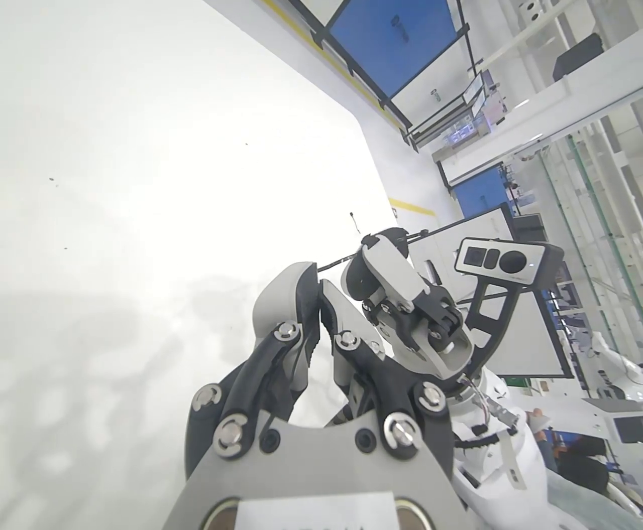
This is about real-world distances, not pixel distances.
the spot at 318,167 distance from the spot at 450,155 - 402 centimeters
camera-to-spot at 318,167 distance - 42 centimeters
the spot at 163,214 camera depth - 21 centimeters
dist the spot at 100,232 to the spot at 163,214 - 5 centimeters
distance from camera to the spot at 194,33 - 29 centimeters
which nearer the spot at 100,232 vs the spot at 450,155 - the spot at 100,232
camera distance difference the spot at 532,200 vs the spot at 155,220 - 319 centimeters
the spot at 194,33 distance from the spot at 532,200 - 472 centimeters
